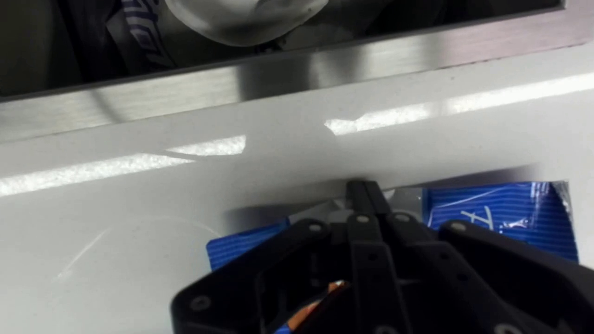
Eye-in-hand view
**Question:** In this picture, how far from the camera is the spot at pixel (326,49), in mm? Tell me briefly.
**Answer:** The depth of the spot at pixel (326,49) is 153 mm.

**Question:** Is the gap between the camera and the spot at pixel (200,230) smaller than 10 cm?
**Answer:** no

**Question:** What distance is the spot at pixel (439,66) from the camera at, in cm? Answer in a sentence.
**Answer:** Along the camera's viewing axis, the spot at pixel (439,66) is 16.0 cm out.

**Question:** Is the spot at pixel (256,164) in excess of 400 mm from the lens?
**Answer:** no

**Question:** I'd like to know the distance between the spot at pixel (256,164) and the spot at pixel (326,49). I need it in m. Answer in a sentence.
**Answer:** Measured in 3D, the distance from the spot at pixel (256,164) to the spot at pixel (326,49) is 0.062 m.

